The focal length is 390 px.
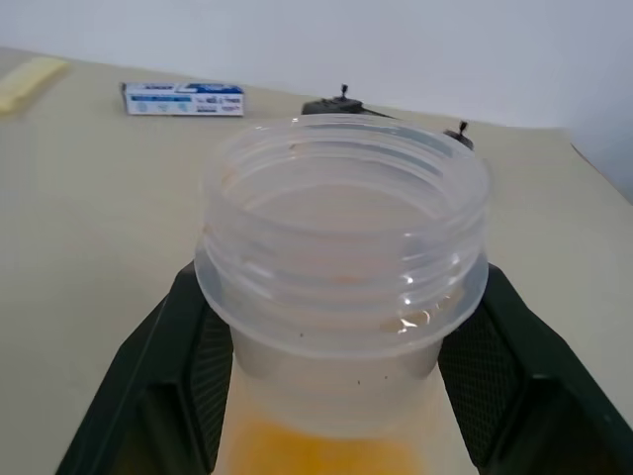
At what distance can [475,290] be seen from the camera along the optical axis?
6.8 centimetres

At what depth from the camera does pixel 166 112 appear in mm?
514

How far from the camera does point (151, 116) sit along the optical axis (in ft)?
1.675

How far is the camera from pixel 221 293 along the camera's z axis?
6.6cm

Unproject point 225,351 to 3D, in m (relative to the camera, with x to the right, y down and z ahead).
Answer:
(-0.016, 0.021, 0.071)

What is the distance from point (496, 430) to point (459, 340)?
0.051 feet

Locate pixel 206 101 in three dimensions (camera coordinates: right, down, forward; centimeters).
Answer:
(-14.0, -18.3, 52.2)

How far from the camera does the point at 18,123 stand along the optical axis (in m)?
0.447

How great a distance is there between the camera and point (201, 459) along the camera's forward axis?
0.065m

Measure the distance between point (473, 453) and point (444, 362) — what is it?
0.016m

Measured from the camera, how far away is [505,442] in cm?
6.4

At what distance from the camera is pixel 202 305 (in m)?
0.066

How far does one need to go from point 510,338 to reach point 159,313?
5.7 cm

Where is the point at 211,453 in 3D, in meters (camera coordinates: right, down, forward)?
(-0.017, 0.037, 0.067)

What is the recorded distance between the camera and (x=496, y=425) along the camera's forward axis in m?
0.064
